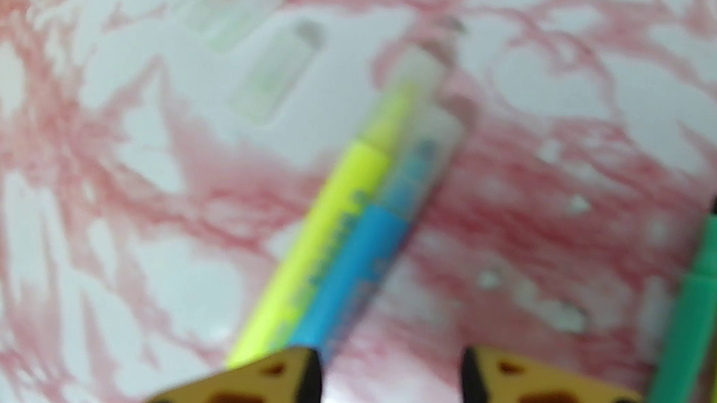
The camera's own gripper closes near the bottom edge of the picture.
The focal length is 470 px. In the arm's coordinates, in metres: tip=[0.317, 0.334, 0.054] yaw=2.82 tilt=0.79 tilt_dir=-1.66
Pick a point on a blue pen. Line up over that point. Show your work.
Blue pen: pixel (356, 273)
Where the gripper would land: (437, 339)
Gap right in the picture ≈ -0.022 m
Gap up in the picture ≈ 0.023 m
Picture right, in the arm's axes = (cos(yaw), sin(yaw)) = (cos(2.82), sin(2.82)) = (-0.949, 0.316)
Picture up, in the arm's axes = (-sin(yaw), cos(yaw)) = (-0.316, -0.949)
Move = gap right × picture right + gap up × picture up = -0.022 × (-0.949, 0.316) + 0.023 × (-0.316, -0.949) = (0.014, -0.029) m
Goal = tip + move = (0.317, 0.334) + (0.014, -0.029) = (0.331, 0.305) m
Length of the move = √(0.014² + (-0.029)²) = 0.032 m
Lined up already (within 0.02 m)? 0.032 ≥ 0.02, so no
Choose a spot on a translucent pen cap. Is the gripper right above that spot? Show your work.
Translucent pen cap: pixel (418, 75)
Where the gripper would land: (437, 339)
Gap right in the picture ≈ -0.003 m
Gap up in the picture ≈ 0.087 m
Picture right, in the arm's axes = (cos(yaw), sin(yaw)) = (cos(2.82), sin(2.82)) = (-0.949, 0.316)
Picture up, in the arm's axes = (-sin(yaw), cos(yaw)) = (-0.316, -0.949)
Move = gap right × picture right + gap up × picture up = -0.003 × (-0.949, 0.316) + 0.087 × (-0.316, -0.949) = (-0.025, -0.084) m
Goal = tip + move = (0.317, 0.334) + (-0.025, -0.084) = (0.292, 0.250) m
Length of the move = √((-0.025)² + (-0.084)²) = 0.088 m
Lined up (within 0.02 m)? 0.088 ≥ 0.02, so no
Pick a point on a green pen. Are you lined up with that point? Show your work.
Green pen: pixel (693, 322)
Where the gripper would land: (437, 339)
Gap right in the picture ≈ 0.083 m
Gap up in the picture ≈ -0.001 m
Picture right, in the arm's axes = (cos(yaw), sin(yaw)) = (cos(2.82), sin(2.82)) = (-0.949, 0.316)
Picture up, in the arm's axes = (-sin(yaw), cos(yaw)) = (-0.316, -0.949)
Move = gap right × picture right + gap up × picture up = 0.083 × (-0.949, 0.316) + (-0.001) × (-0.316, -0.949) = (-0.078, 0.027) m
Goal = tip + move = (0.317, 0.334) + (-0.078, 0.027) = (0.239, 0.361) m
Length of the move = √((-0.078)² + 0.027²) = 0.083 m
Lined up (within 0.02 m)? 0.083 ≥ 0.02, so no
